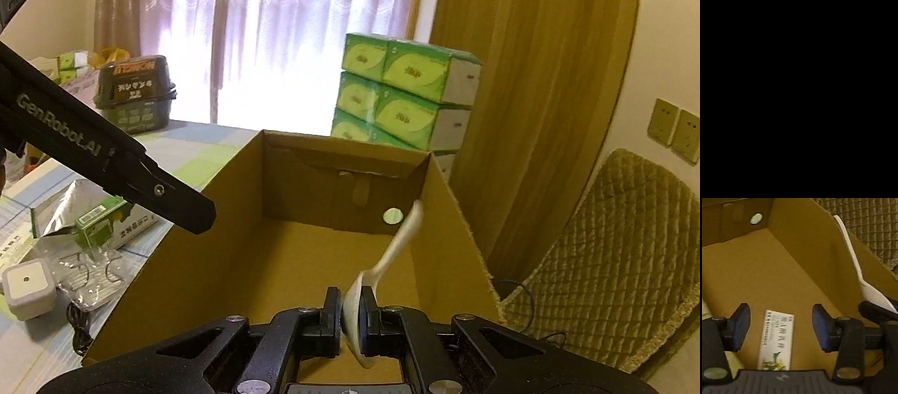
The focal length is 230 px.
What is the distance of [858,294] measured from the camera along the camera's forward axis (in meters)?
0.331

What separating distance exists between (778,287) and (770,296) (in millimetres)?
24

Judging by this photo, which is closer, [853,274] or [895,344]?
[895,344]

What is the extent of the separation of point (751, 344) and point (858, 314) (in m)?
0.165

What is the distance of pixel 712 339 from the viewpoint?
83 millimetres

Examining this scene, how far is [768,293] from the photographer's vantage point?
361mm

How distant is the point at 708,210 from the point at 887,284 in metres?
0.282

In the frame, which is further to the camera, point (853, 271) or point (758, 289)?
point (758, 289)

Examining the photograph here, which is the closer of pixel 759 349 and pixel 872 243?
pixel 759 349

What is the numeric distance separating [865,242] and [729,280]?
0.558 meters

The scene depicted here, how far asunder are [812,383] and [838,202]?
0.834m

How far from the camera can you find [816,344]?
13.30 inches

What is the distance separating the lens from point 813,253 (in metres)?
0.371

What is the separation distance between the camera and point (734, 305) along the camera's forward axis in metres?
0.329

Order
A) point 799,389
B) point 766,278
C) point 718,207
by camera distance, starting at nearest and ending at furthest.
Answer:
point 799,389
point 718,207
point 766,278

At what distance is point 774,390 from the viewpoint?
59 mm

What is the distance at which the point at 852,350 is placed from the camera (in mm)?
81

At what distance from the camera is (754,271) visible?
0.376 metres

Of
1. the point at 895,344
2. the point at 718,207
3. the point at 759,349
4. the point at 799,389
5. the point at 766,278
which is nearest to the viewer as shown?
the point at 799,389

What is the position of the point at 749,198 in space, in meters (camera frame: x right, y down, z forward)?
(-0.083, -0.160, 0.344)

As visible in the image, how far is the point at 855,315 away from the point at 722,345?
0.977ft

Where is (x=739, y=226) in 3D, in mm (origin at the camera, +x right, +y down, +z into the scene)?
(-109, -124, 385)

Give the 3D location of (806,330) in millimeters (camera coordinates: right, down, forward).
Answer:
(10, 53, 346)
